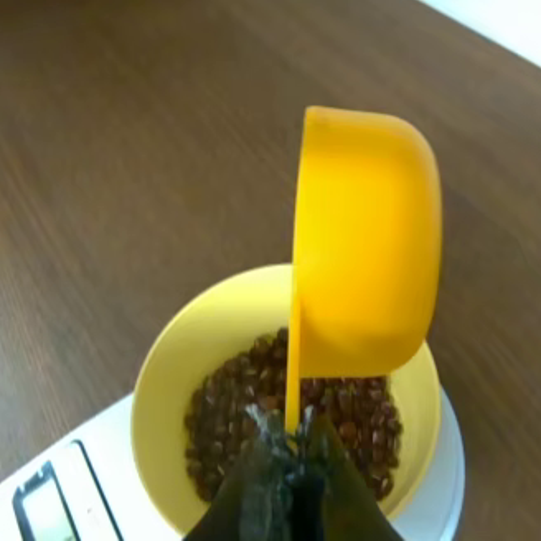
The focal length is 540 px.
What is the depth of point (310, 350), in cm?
10.3
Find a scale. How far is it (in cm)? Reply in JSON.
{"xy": [70, 498], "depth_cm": 25.3}
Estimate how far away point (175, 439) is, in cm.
22.0
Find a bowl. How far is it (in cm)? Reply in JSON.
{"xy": [238, 310], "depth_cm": 24.8}
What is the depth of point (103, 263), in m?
0.365
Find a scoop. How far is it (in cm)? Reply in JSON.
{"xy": [366, 241], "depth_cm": 10.1}
